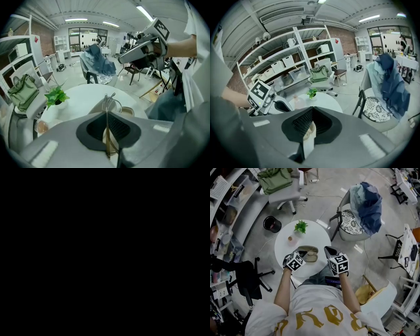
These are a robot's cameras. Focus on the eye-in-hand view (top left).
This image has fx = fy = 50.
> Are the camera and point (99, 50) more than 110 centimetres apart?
no
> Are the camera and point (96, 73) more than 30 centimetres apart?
yes
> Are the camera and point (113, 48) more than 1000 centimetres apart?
no
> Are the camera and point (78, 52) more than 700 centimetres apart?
no
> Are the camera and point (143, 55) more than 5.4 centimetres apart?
yes
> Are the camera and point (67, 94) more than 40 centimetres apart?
no
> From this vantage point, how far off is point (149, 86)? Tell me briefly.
The depth at point (149, 86) is 147.3 centimetres.
